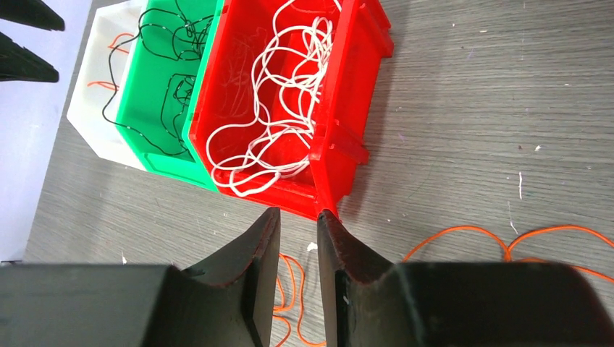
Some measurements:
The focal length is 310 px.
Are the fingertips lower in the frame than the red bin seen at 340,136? Yes
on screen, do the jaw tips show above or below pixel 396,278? Above
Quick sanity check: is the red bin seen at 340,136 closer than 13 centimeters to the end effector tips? Yes
